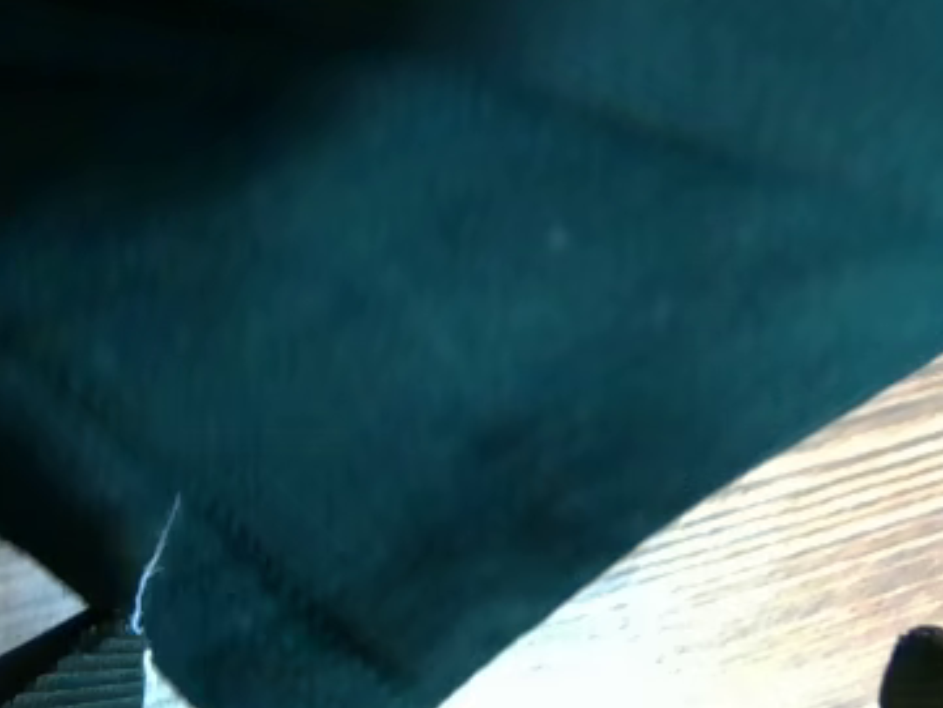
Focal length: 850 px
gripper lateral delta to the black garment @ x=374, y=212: 15 millimetres to the left
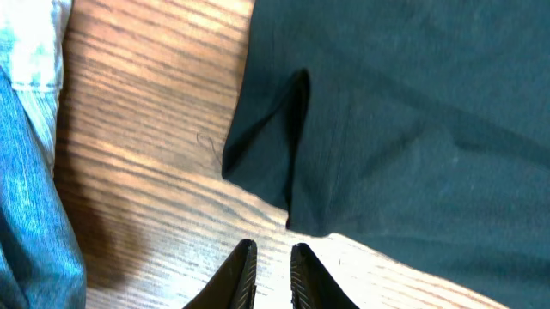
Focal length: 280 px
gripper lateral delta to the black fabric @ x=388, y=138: 63 millimetres to the right
